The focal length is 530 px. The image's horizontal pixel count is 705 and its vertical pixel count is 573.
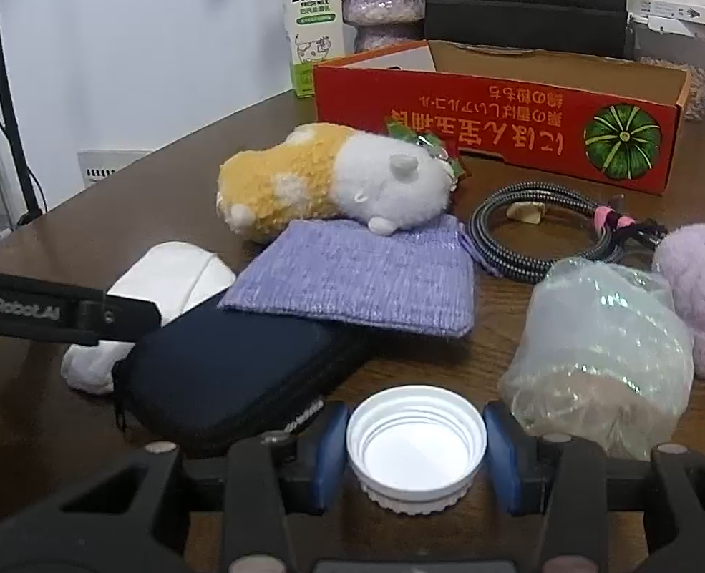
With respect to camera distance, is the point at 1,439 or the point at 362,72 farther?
the point at 362,72

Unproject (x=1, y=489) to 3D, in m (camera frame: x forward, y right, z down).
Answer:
(0.174, -0.149, 0.082)

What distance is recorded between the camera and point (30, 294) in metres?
0.16

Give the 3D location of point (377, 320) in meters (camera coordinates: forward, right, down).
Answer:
(0.195, 0.009, 0.013)

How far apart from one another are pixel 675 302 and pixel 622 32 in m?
0.49

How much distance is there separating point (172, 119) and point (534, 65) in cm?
78.1

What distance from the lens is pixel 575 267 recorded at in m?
0.17

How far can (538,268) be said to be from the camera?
0.25m

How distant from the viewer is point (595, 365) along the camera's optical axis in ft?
0.45

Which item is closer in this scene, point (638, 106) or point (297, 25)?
point (638, 106)

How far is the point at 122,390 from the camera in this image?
190 millimetres

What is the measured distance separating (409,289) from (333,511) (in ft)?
0.30

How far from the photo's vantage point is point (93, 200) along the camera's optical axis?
0.44 meters

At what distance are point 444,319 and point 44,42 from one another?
1.41 metres

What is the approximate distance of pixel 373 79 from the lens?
442mm

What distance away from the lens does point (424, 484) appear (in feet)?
0.40

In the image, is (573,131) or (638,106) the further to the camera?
(573,131)

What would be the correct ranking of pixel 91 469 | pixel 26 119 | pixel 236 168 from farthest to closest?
pixel 26 119, pixel 236 168, pixel 91 469

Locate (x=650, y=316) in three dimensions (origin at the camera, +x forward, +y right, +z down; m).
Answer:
(0.145, 0.091, 0.009)

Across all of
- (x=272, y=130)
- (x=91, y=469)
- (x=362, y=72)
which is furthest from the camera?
(x=272, y=130)

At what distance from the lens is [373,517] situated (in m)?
0.16

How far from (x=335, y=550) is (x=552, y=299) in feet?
0.34

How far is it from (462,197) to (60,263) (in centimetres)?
29.1
